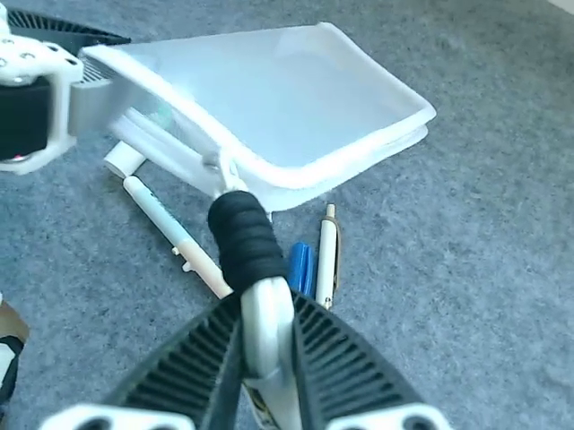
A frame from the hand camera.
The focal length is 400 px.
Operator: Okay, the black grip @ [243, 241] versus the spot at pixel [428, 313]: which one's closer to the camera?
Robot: the black grip @ [243, 241]
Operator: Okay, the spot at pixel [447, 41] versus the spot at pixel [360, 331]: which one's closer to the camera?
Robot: the spot at pixel [360, 331]
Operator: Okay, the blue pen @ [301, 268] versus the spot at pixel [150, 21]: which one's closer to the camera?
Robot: the blue pen @ [301, 268]
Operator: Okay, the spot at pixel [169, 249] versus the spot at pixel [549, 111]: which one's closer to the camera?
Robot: the spot at pixel [169, 249]
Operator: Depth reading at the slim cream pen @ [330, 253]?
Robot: 26.7 cm
